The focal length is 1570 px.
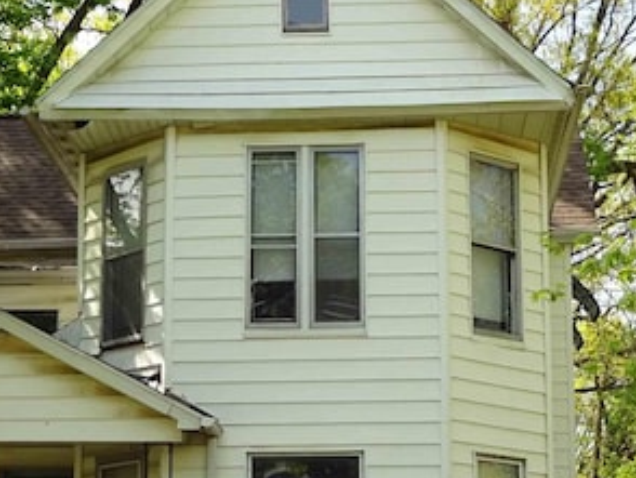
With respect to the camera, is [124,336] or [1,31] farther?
[1,31]

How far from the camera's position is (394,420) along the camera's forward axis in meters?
15.3

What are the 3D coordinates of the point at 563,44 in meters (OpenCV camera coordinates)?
(4.70, -3.72, 30.75)

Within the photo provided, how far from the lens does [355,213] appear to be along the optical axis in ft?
52.5

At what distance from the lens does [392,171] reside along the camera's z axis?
16.0m

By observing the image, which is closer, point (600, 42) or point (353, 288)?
point (353, 288)

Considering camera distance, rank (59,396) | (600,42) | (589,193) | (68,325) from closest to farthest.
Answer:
(59,396)
(68,325)
(589,193)
(600,42)

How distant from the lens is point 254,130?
16.2 meters

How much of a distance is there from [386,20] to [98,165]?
3454 mm

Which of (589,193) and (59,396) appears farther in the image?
(589,193)

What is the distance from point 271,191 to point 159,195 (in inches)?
46.1

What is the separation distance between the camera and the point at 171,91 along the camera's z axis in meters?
16.1

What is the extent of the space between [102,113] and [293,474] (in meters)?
4.15

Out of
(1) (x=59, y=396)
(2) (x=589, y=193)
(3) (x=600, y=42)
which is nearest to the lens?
(1) (x=59, y=396)

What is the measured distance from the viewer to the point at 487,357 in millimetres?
15953

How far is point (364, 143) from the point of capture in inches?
634

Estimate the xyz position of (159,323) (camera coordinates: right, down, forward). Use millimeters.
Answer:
(-1612, 854, 15836)

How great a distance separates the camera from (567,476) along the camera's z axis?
18980 mm

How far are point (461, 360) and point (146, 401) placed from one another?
127 inches

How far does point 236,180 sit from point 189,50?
1.49 m

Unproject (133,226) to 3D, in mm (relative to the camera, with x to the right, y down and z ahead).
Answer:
(-1955, -138, 16542)

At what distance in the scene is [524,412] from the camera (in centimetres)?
1621

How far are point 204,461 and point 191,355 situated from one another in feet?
3.54
